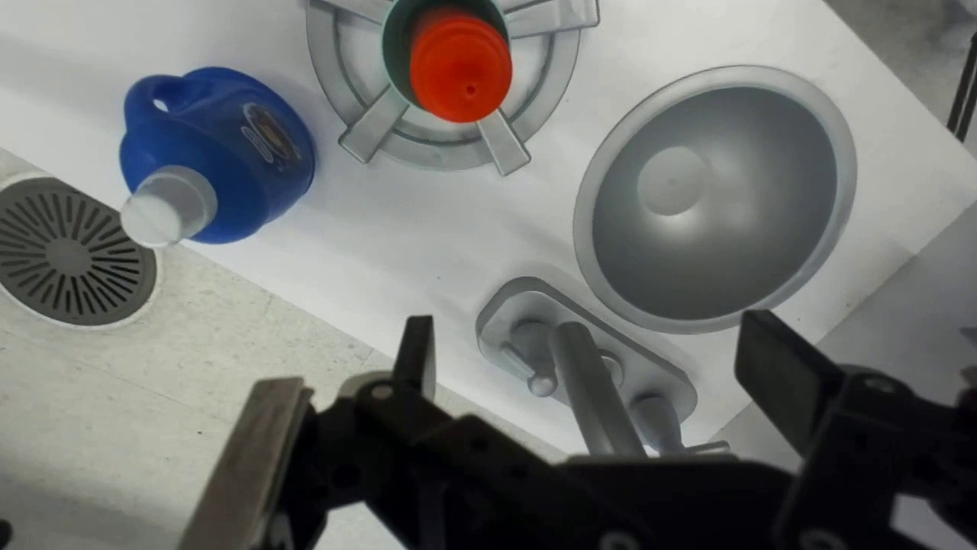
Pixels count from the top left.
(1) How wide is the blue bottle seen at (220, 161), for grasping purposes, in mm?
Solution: Around 93 mm, I'd say.
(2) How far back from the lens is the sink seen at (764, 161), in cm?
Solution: I'd say 33.8 cm.
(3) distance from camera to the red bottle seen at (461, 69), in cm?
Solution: I'd estimate 21.6 cm.
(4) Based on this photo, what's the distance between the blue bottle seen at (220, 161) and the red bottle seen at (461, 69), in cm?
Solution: The distance is about 10.6 cm.
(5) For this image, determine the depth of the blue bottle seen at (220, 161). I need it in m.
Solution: I'd estimate 0.231 m.
